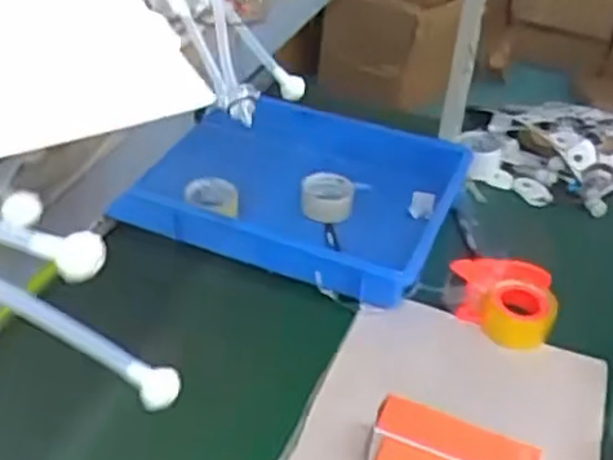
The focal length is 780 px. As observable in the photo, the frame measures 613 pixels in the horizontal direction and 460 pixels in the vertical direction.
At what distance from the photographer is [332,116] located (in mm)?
1441

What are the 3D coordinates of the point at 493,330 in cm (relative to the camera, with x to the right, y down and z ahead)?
(25.0, 13.3, 103.8)

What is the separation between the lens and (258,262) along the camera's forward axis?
1173 mm

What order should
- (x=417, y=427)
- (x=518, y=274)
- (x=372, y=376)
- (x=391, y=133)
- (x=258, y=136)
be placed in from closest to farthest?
1. (x=417, y=427)
2. (x=372, y=376)
3. (x=518, y=274)
4. (x=258, y=136)
5. (x=391, y=133)

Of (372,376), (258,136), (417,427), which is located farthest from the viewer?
(258,136)

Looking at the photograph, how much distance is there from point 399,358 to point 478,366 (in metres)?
0.11

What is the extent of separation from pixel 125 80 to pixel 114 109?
0.03 metres

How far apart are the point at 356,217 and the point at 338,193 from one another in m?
0.05

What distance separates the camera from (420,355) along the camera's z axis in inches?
40.39

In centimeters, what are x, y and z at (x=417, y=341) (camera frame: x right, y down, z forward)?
(14.8, 14.8, 103.6)

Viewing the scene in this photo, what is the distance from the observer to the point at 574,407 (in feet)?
3.37

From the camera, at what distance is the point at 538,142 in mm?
1449

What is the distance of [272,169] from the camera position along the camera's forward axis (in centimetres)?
127.8

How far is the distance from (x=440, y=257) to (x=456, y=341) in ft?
0.49

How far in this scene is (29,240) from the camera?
0.815ft

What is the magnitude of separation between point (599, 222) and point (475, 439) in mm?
614

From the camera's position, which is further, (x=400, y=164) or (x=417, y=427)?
(x=400, y=164)

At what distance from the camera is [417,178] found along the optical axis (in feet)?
4.82

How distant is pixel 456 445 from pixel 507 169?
0.67 meters

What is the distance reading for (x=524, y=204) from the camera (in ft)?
4.36

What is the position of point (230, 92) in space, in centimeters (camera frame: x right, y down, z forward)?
(-3.7, -6.8, 38.5)

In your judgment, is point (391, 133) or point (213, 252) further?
point (391, 133)
